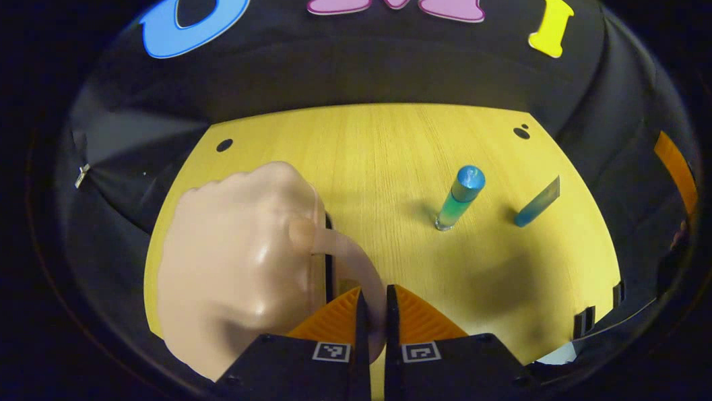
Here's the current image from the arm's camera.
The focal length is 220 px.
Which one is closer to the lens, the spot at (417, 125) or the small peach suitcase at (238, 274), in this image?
The small peach suitcase at (238, 274).
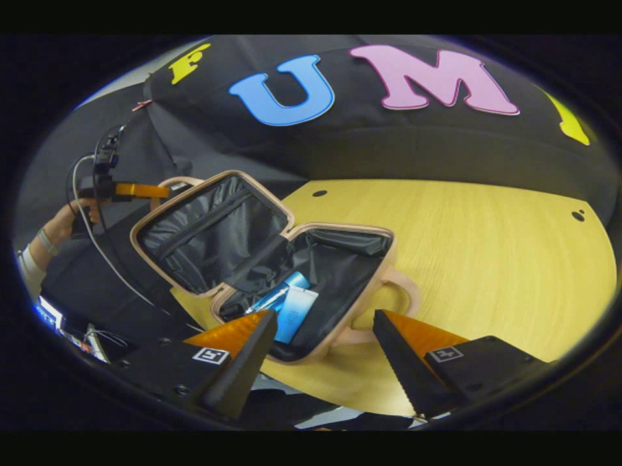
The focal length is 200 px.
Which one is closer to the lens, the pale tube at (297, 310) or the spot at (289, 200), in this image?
The pale tube at (297, 310).
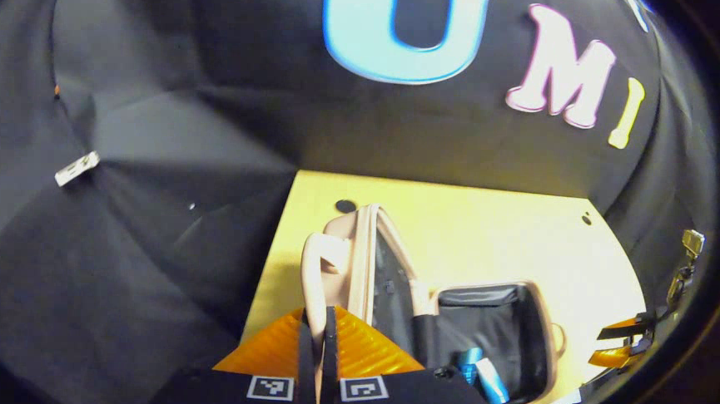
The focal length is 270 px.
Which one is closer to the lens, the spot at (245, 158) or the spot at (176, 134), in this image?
The spot at (176, 134).
